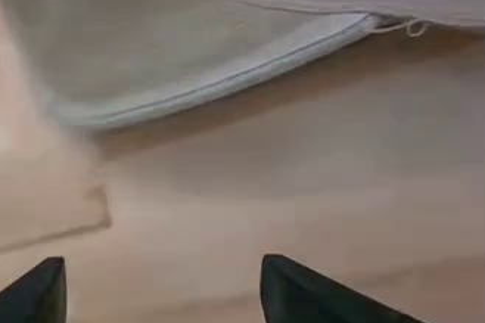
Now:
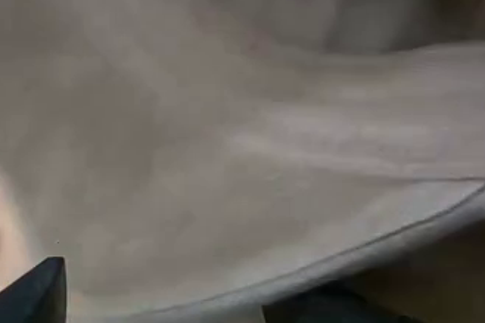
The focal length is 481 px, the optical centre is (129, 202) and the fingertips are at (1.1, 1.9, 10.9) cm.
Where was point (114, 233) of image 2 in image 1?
[101, 55]
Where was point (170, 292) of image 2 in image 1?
[142, 95]
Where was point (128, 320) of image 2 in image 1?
[110, 115]
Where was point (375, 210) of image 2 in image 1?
[301, 31]
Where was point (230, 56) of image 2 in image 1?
out of view
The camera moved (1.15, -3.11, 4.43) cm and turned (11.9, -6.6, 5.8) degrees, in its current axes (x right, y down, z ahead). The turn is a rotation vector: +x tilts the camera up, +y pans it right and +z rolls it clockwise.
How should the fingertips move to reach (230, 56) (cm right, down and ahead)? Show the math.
Same point in image 1: out of view, so can't triangulate
Depth by eye ≈ 11.1 cm
Right of the camera = (x - centre x) × depth / focal length = (230 - 129) × 11.1 / 481 = 2.3 cm
Down from the camera = (y - centre y) × depth / focal length = (56 - 202) × 11.1 / 481 = -3.4 cm
Offset = (right, down, depth) - fingertips = (2.3, -3.4, 11.1) - (1.1, 1.9, 10.9) = (1.2, -5.3, 0.2) cm
Would closing now pinch that exact spot? no
